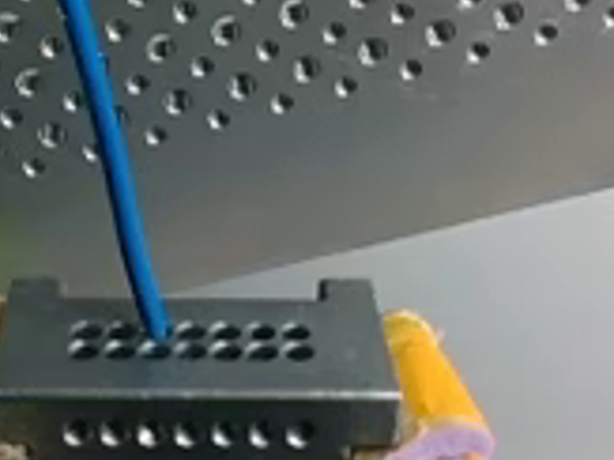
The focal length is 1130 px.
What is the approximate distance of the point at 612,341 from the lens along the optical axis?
44.8 centimetres

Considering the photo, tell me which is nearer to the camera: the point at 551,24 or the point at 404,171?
the point at 551,24

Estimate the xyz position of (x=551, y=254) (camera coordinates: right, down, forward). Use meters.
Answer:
(0.085, 0.008, 0.410)

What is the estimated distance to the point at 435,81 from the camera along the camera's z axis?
35.0cm

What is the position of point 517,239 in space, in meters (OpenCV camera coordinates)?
(0.072, 0.003, 0.403)

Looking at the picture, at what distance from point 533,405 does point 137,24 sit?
24.2 cm

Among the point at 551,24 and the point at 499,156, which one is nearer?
the point at 551,24

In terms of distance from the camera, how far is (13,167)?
0.35 meters

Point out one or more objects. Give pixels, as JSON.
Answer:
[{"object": "connector", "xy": [205, 409]}]

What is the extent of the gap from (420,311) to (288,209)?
2.94 inches

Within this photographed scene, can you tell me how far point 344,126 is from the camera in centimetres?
35.5

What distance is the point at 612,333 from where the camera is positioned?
17.56 inches

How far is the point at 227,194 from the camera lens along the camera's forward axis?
1.202 feet

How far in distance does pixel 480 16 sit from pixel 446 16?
10 mm

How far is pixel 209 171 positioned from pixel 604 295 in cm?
16.1

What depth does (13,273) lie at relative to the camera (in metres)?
0.38

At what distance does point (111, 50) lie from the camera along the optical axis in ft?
1.06
